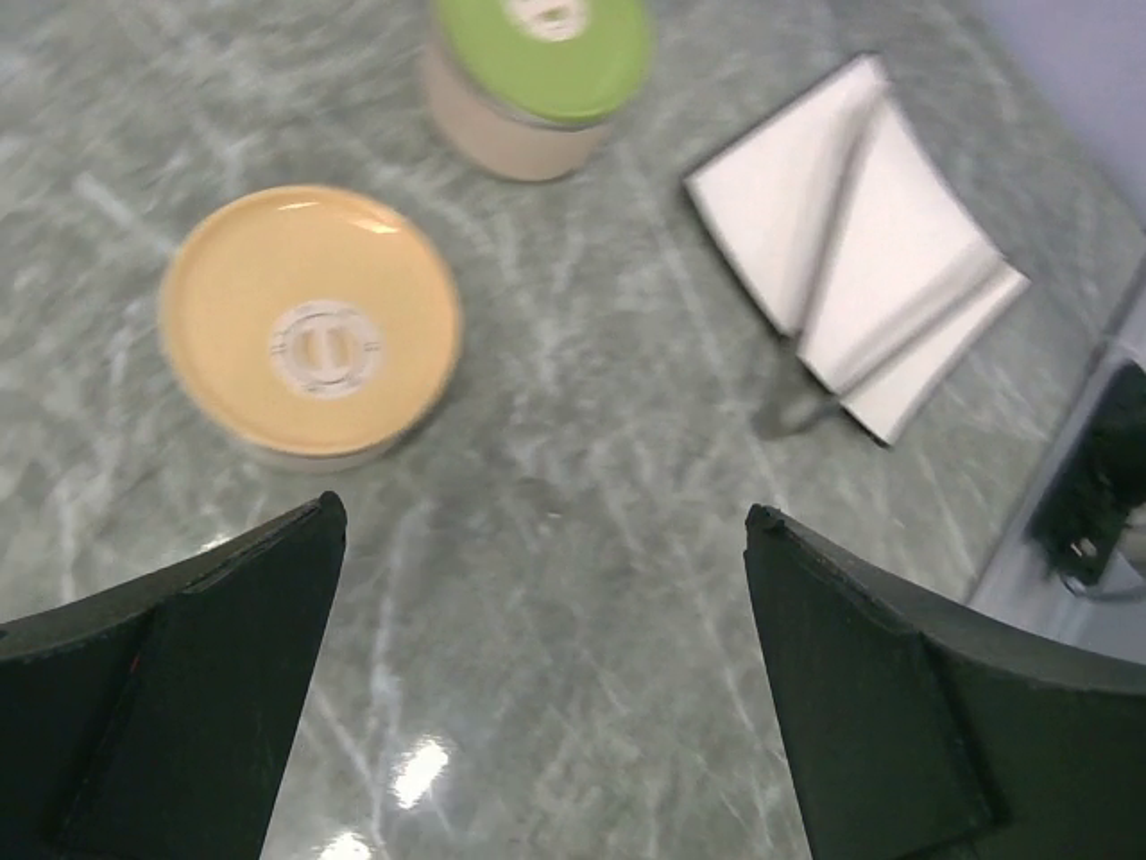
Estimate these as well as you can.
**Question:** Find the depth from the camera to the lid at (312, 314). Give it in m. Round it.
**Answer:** 0.29 m or so.

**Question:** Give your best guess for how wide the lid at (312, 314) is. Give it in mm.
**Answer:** It measures about 116 mm.

